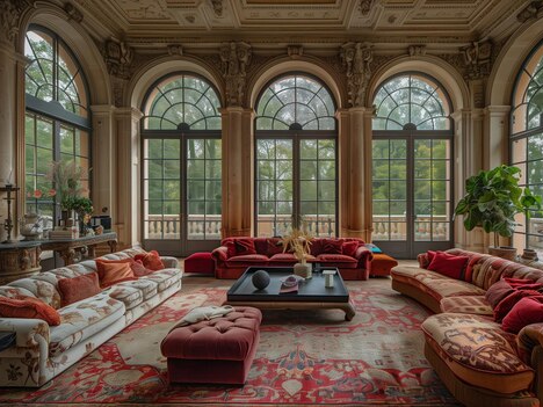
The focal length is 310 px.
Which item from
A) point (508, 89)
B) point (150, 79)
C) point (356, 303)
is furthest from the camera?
point (150, 79)

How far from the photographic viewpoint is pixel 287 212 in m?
7.28

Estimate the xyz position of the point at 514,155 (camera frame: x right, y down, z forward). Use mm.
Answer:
(5055, -988, 5902)

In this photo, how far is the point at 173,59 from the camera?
7.07 metres

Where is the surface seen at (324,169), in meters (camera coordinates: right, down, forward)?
(1.29, -0.80, 7.20)

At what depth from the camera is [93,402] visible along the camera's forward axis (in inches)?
90.3

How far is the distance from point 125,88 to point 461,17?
289 inches

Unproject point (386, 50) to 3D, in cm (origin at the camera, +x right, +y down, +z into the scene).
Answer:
(259, -341, 658)

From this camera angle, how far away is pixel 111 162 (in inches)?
278

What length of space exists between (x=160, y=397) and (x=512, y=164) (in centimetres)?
721

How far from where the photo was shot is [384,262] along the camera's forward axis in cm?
544

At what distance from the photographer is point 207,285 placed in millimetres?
5243

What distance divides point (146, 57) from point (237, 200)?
382cm

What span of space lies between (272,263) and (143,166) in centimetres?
422

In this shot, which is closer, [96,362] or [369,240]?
[96,362]

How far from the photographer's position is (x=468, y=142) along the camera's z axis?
637 cm

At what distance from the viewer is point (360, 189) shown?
21.9 feet

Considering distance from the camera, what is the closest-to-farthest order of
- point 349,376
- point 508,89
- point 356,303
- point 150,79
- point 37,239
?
point 349,376
point 356,303
point 37,239
point 508,89
point 150,79

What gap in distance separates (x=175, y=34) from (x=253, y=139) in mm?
2773

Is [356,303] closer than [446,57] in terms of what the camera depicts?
Yes

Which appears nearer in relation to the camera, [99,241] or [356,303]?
[356,303]

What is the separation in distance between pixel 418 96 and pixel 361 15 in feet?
7.67

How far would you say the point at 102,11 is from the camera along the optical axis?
6253 mm
